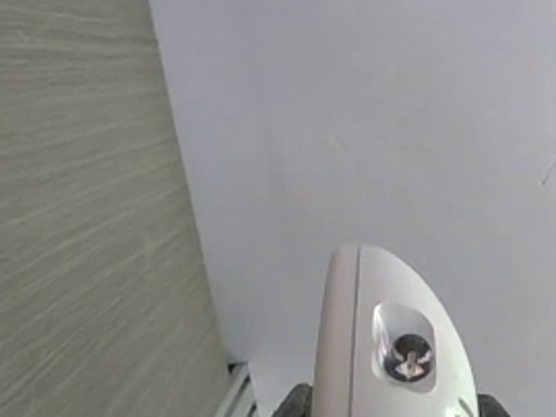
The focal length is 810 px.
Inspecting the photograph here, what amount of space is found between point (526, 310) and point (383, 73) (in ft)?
0.82

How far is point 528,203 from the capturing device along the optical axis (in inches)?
27.88

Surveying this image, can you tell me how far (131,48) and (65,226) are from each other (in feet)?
0.68

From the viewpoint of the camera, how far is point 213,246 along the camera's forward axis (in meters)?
0.75

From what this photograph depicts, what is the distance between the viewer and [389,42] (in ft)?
2.29

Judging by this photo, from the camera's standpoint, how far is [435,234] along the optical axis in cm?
72.5

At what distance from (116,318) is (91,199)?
7.3cm

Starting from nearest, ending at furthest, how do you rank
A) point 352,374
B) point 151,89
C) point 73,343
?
point 352,374 < point 73,343 < point 151,89

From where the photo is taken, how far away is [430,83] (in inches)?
27.56

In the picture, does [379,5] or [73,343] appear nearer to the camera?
[73,343]

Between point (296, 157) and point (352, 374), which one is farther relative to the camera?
point (296, 157)

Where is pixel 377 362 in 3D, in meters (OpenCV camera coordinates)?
(0.011, 0.017, 0.088)

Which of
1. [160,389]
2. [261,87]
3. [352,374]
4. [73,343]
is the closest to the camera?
[352,374]

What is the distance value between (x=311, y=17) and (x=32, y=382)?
1.357 feet

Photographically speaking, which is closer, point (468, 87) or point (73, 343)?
point (73, 343)

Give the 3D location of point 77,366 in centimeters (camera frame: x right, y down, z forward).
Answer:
(-10.6, 8.6, 45.2)

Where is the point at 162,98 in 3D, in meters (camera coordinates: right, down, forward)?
(-0.089, -0.086, 0.685)

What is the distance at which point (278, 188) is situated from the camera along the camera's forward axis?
73.6cm

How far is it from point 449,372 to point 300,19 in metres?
0.64

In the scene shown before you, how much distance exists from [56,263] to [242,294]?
0.32 meters

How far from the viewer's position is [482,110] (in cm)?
69.8

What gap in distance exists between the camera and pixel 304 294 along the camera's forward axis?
2.475 ft

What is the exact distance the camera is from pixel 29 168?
442 mm
